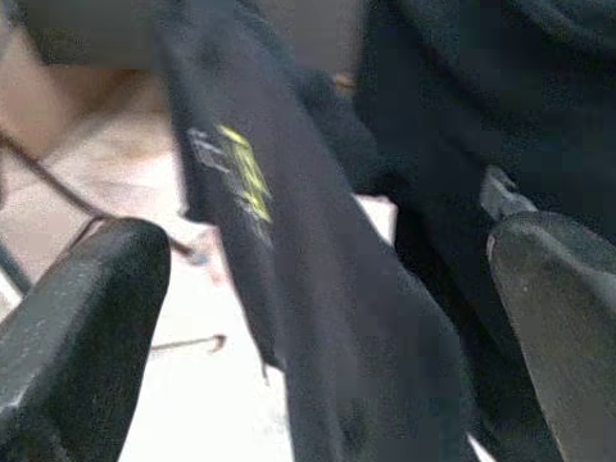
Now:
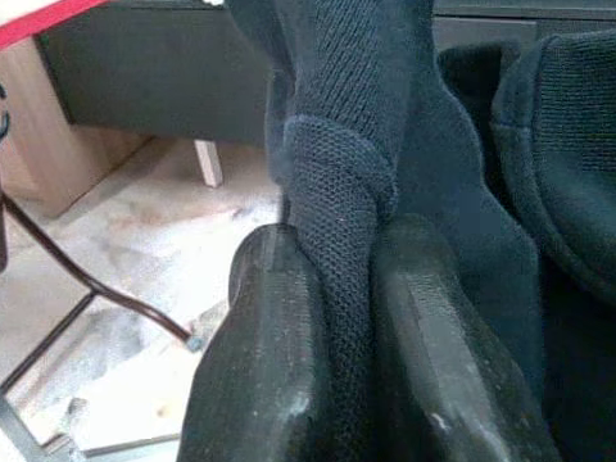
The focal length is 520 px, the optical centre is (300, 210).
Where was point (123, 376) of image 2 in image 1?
hidden
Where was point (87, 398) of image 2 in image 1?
hidden
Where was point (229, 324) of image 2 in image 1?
on the gripper
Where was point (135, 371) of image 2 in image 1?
hidden
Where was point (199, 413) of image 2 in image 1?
on the gripper
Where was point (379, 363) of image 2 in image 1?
on the gripper
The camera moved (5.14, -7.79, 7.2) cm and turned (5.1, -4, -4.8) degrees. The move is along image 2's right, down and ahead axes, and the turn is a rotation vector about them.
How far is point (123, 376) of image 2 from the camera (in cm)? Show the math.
Match in image 1: hidden, so can't triangulate
Depth by eye ≈ 94.1 cm
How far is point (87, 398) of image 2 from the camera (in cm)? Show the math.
Match in image 1: hidden, so can't triangulate
Depth by eye ≈ 91.4 cm
